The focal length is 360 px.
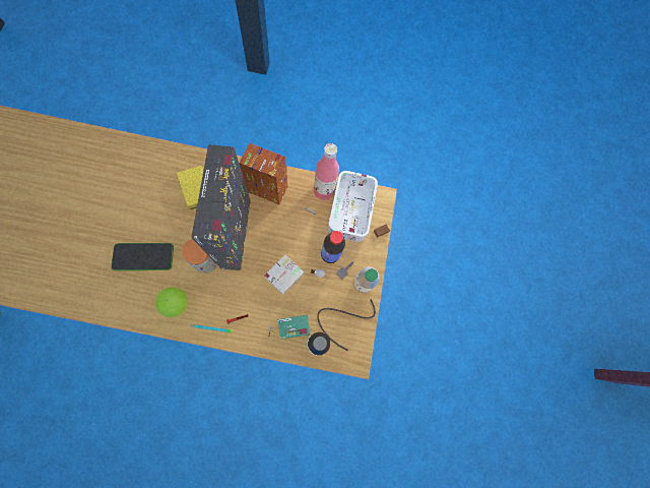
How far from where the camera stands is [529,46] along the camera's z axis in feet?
7.542

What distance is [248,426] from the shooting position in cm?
158.8

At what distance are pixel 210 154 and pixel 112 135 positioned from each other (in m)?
0.509

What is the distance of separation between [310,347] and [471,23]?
2.398 metres

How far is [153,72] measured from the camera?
6.702ft

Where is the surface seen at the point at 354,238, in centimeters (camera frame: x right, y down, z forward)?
(8.3, -1.5, 100.7)

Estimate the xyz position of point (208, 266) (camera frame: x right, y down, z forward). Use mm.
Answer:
(-295, 58, 926)

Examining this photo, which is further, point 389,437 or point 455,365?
point 455,365

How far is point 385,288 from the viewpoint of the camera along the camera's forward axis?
180.2 centimetres

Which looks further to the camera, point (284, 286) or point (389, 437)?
point (389, 437)

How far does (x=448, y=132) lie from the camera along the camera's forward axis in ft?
6.817

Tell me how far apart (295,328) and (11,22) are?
251.3 centimetres

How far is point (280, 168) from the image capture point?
34.79 inches

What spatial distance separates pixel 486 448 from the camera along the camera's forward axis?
1.634 metres

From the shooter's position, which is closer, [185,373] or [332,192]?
[332,192]

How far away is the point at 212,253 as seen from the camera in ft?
2.683

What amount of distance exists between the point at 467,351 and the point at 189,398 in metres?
1.296
